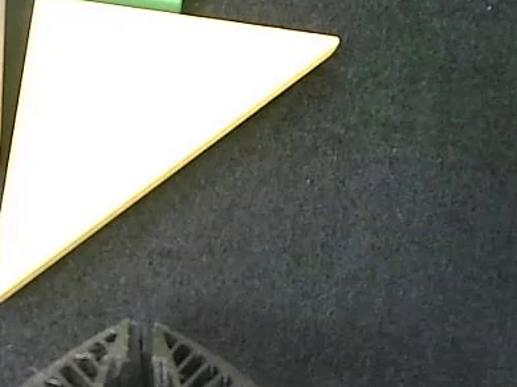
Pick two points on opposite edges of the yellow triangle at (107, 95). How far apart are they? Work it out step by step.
Actual size ≈ 5.0 cm
Edges: (36, 0), (167, 175)
Size in pixels = sqrt((167 - 36)^2 + (175 - 0)^2) = 219 px
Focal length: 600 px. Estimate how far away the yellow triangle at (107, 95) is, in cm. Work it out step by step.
Depth = focal length * actual size / size in pixels = 600 * 5.0 / 219 = 13.7 cm
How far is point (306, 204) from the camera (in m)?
0.143
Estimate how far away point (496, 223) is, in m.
0.145
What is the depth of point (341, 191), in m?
0.143
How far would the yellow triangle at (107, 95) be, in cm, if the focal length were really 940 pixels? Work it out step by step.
Depth = focal length * actual size / size in pixels = 940 * 5.0 / 219 = 21.5 cm
